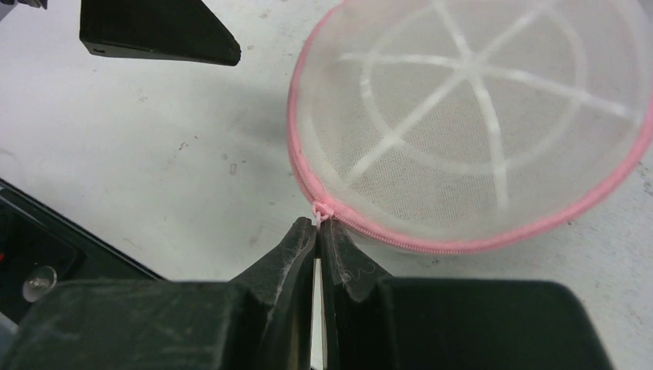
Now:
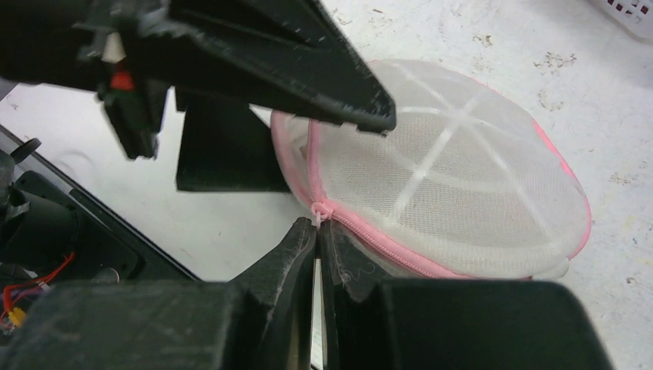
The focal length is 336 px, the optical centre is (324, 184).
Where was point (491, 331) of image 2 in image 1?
on the gripper
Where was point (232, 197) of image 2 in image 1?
[175, 180]
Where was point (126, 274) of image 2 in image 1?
[64, 270]
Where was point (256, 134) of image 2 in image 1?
moved
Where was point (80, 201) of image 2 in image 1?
[11, 200]
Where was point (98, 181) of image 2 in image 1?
[27, 178]
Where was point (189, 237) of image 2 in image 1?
[132, 226]
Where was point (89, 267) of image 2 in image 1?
[20, 269]
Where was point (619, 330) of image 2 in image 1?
[564, 266]
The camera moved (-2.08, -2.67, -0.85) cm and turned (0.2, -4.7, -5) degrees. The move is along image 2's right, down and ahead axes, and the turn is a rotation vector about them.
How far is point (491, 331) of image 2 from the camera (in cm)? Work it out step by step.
Match in image 1: it moves with the camera, so can't triangulate
Estimated depth ~ 3.1 cm
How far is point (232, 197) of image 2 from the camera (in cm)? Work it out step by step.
Match in image 1: (175, 180)
Lens distortion: small
Without the rotation = (175, 180) rotated by (-0.2, 4.7, 5) degrees = (208, 170)
Parallax in y = 170 - 197 = -27 px
Pixels from centre = 170 - 184 = -14 px
Depth = (focal length * move down - pixels from centre * move ahead) / parallax = (336 * (-2.67) - (-14) * (-0.85)) / (-27) = (-897.12 - 11.9) / (-27) = -909.02 / (-27) = 33.7 cm
